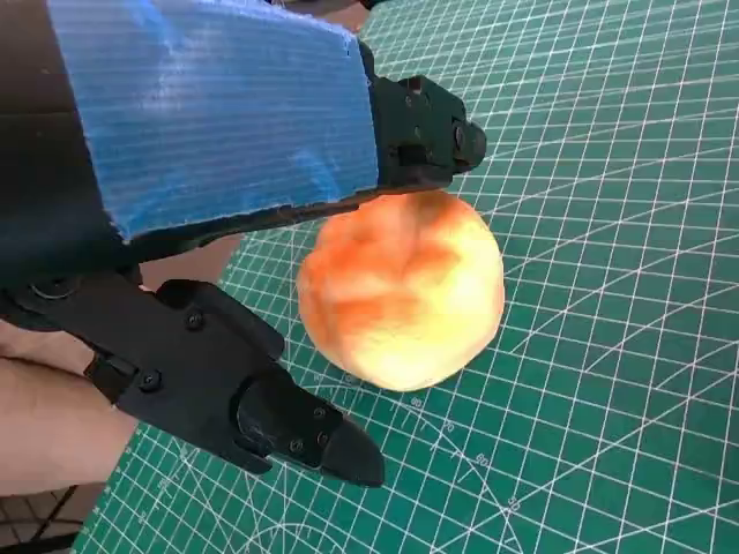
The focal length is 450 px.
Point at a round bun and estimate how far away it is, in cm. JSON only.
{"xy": [401, 289], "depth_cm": 14.3}
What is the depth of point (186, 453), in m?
0.208
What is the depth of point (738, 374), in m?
0.127
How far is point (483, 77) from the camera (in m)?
0.239
